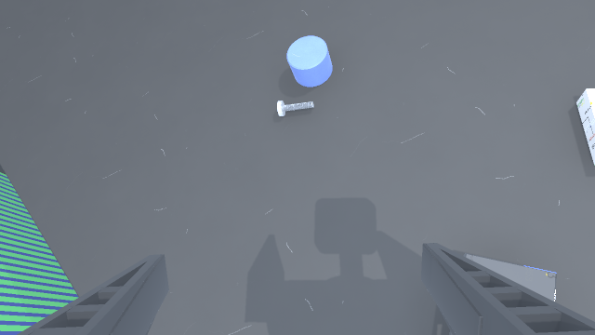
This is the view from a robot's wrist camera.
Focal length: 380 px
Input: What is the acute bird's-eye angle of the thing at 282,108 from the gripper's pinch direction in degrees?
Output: 4°.
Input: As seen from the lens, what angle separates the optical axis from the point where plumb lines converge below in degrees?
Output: 28°.
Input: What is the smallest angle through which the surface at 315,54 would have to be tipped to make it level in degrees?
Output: 0°.
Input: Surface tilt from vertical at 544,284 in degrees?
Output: 90°.
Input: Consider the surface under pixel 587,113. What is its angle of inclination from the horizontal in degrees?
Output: 90°.
